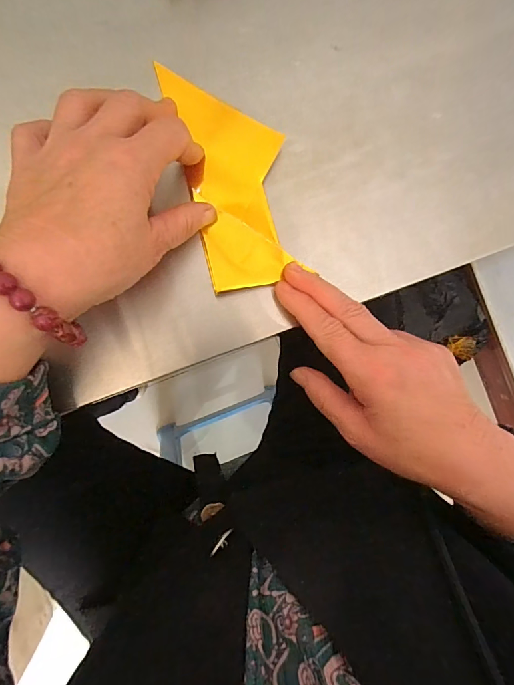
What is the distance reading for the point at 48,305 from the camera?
0.571 feet

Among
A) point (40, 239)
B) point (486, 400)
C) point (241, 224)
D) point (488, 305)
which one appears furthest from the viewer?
point (486, 400)

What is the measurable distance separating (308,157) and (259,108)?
0.049m

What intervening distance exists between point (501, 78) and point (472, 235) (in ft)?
0.399

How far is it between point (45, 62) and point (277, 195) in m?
0.180

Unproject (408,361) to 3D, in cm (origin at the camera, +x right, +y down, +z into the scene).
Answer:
(9.1, 1.1, 23.0)

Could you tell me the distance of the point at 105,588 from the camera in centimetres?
42.3

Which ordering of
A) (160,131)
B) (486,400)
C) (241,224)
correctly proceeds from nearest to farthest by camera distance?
1. (160,131)
2. (241,224)
3. (486,400)

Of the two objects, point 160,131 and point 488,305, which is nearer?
point 160,131

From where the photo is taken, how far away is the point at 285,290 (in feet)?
0.847

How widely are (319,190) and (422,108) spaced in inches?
3.98

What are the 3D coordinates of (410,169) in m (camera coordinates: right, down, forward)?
(0.112, -0.126, 0.279)

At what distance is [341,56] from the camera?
0.279 meters

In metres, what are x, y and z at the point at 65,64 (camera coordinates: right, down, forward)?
(-0.130, -0.189, 0.260)

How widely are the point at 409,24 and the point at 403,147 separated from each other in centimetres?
9.8

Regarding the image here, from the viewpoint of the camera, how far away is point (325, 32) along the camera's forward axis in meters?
0.278

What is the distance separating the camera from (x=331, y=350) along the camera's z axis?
242mm

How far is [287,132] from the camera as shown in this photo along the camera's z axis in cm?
26.8

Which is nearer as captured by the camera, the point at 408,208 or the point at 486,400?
the point at 408,208

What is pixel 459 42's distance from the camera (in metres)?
0.285

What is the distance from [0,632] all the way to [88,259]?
26.2cm

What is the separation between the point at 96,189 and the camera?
18.6 cm
